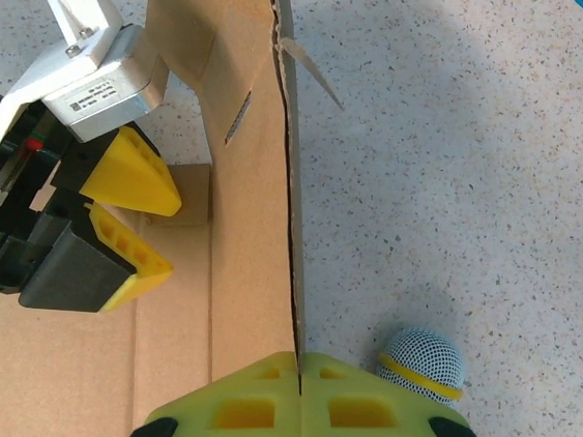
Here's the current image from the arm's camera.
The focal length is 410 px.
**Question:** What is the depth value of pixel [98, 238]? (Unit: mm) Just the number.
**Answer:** 185

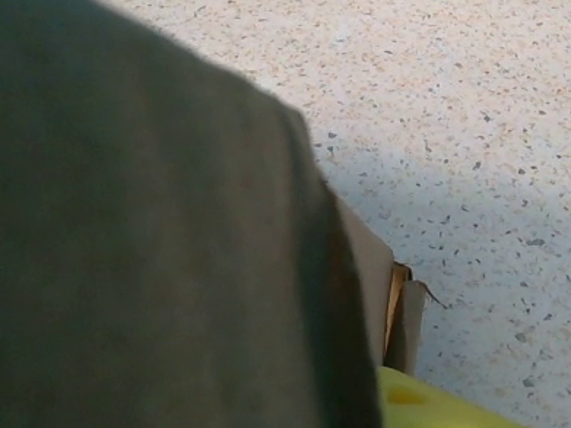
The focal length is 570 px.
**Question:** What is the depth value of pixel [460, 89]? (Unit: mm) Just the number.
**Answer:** 290

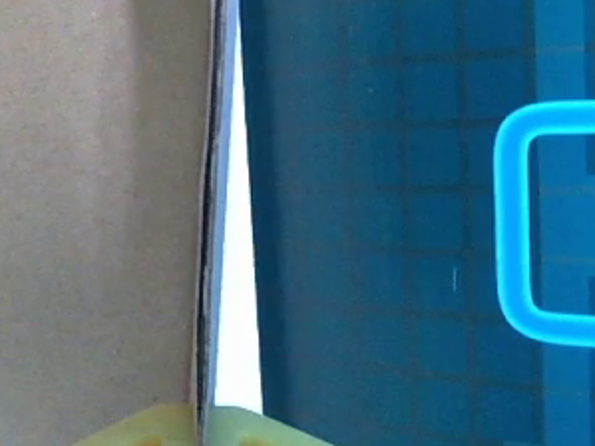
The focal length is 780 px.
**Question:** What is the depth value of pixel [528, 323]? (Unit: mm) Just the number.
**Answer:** 462

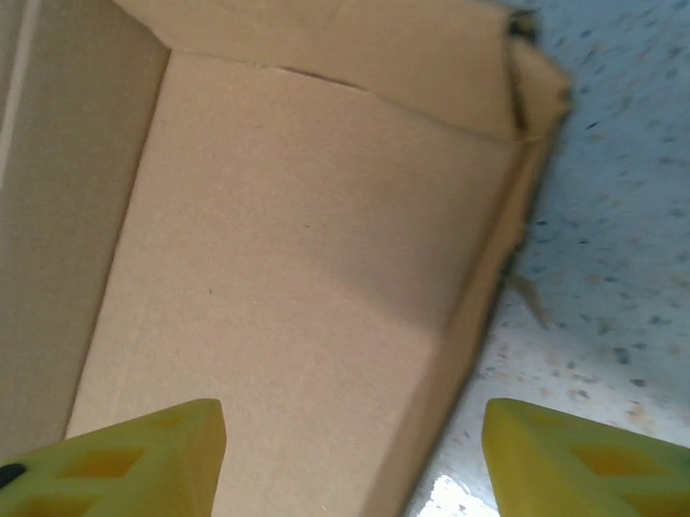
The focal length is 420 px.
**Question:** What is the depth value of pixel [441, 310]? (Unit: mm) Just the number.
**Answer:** 136

